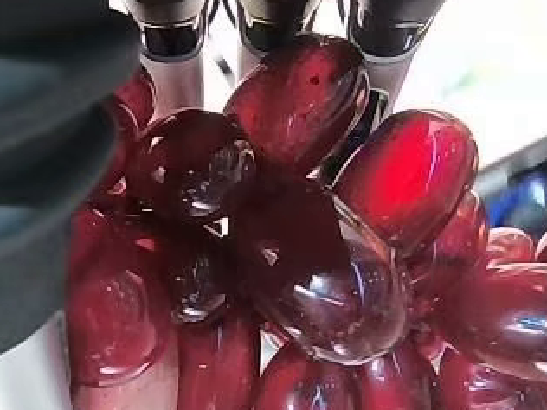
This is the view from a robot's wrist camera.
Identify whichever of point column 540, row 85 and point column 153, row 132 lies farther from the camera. Looks like point column 540, row 85.
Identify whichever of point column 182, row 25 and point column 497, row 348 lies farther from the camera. Looks like point column 182, row 25.
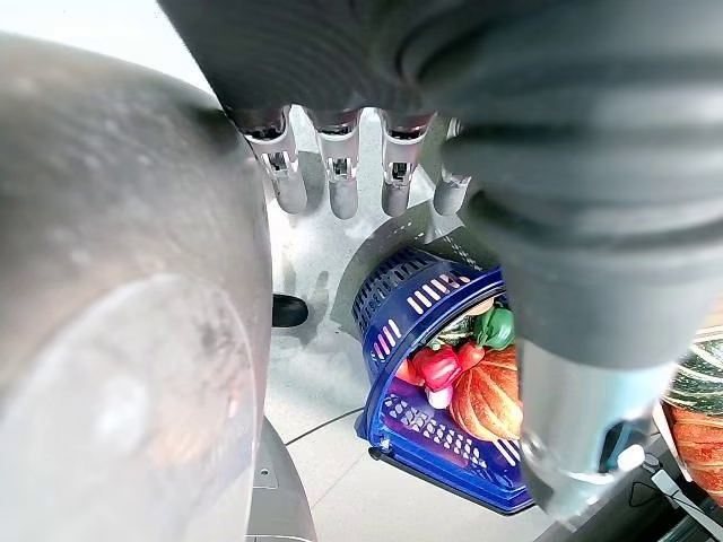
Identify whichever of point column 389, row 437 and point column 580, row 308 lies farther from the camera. Looks like point column 389, row 437.
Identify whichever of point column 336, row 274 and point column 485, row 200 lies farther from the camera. Looks like point column 336, row 274.
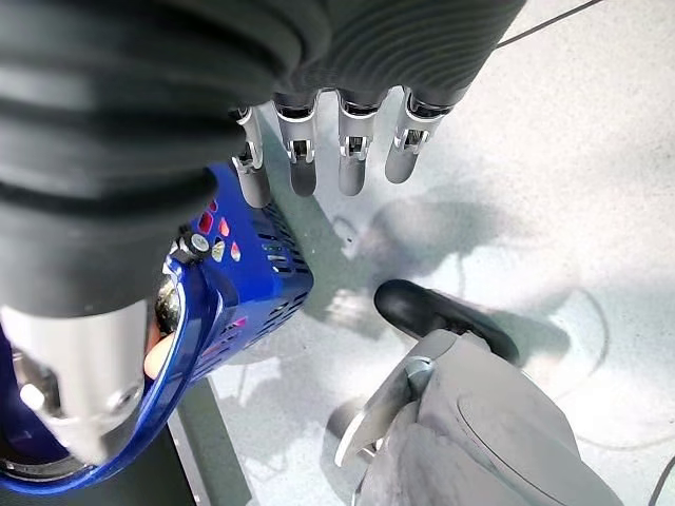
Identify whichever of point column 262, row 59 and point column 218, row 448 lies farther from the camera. Looks like point column 218, row 448.
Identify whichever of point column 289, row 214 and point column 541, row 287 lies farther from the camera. Looks like point column 289, row 214.
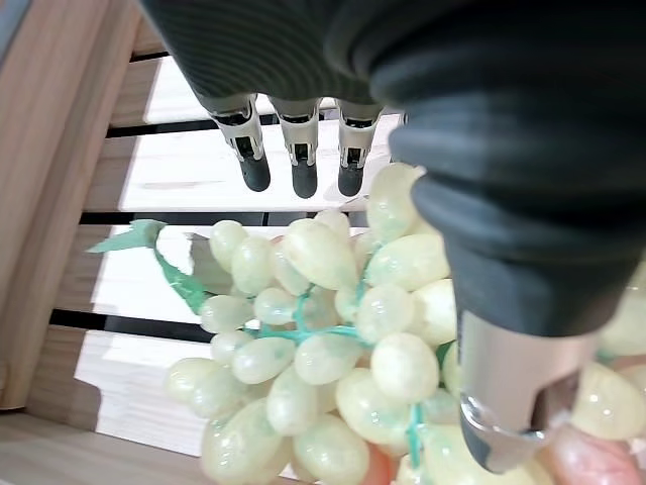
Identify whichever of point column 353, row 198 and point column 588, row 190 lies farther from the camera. Looks like point column 353, row 198.
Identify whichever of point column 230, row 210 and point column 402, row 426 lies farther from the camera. Looks like point column 230, row 210.
